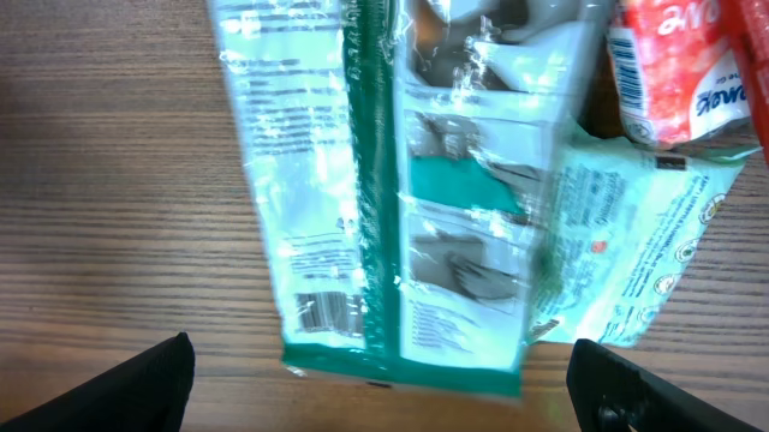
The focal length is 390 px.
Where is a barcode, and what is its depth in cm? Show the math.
Position in the image: (620, 46)
Endpoints: (620, 38), (634, 108)
Span in pixels = sqrt((634 - 620)^2 + (108 - 38)^2) = 71 px
Physical span: about 2.4 cm
Depth = focal length * physical span / span in pixels = 390 * 2.4 / 71 = 13.2 cm
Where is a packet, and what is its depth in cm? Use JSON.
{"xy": [677, 73], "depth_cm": 12.6}
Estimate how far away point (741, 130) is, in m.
0.155
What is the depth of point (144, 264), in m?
0.219
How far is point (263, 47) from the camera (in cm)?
13.9
